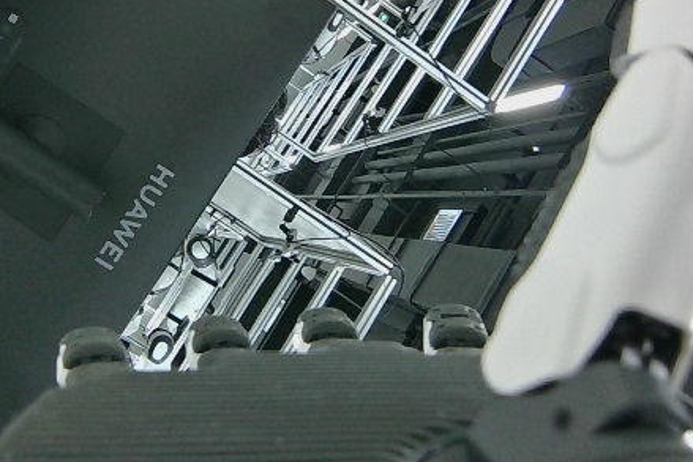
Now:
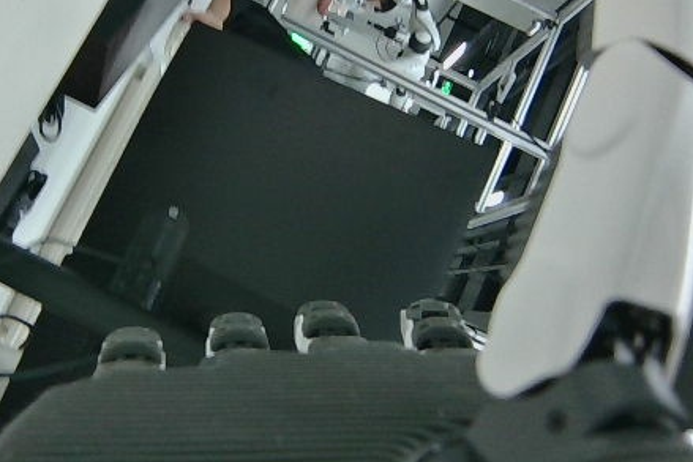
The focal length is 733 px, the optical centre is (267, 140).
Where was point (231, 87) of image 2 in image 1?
out of view
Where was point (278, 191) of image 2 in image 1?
[119, 12]
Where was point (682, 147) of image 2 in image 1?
moved
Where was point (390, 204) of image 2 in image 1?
[224, 38]
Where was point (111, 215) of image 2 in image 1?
out of view
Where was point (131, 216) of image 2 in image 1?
out of view
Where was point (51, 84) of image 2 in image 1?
out of view
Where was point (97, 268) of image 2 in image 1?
out of view
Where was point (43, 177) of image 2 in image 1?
out of view
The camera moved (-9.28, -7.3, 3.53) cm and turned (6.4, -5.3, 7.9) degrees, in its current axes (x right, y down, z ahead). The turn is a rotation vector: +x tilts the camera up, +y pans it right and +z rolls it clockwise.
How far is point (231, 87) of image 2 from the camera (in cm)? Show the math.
Same point in image 1: out of view, so can't triangulate
Depth by eye ≈ 68.8 cm
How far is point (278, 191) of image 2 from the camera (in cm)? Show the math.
Same point in image 1: (119, 12)
Lens distortion: small
Corrected for the turn = (119, 12) rotated by (-6.4, 5.3, -7.9) degrees = (180, 112)
Shift in x = 180 − 278 = -98 px
Pixels from centre = 180 − 267 = -87 px
Depth = (focal length × move right − pixels from centre × move ahead) ÷ shift = (733 × (-9.28) − (-87) × 3.53) ÷ (-98) = (-6802.24 − (-307.11)) ÷ (-98) = -6495.13 ÷ (-98) = 66.3 cm
